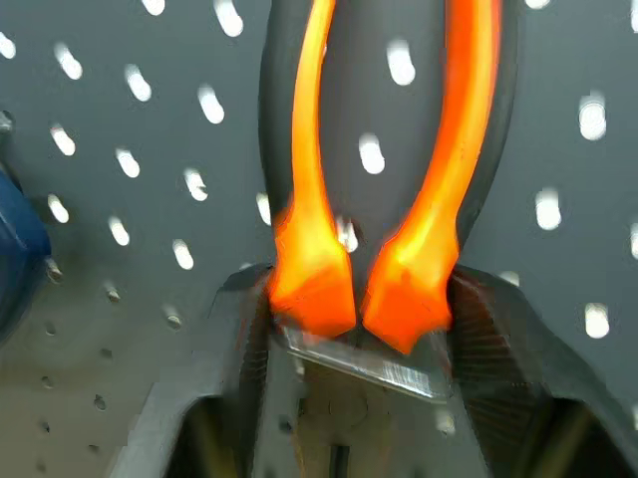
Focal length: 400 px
the surface at (x=329, y=255) depth = 3.2 in
range to the surface at (x=249, y=355) = 2.7 in
closest between the surface at (x=23, y=165) and the surface at (x=380, y=72) = the surface at (x=380, y=72)
the surface at (x=600, y=359) compared to the surface at (x=519, y=320), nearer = the surface at (x=519, y=320)
the surface at (x=329, y=255) / the surface at (x=23, y=165) distance = 4.4 in
lens-to-surface at (x=165, y=294) distance = 5.2 in
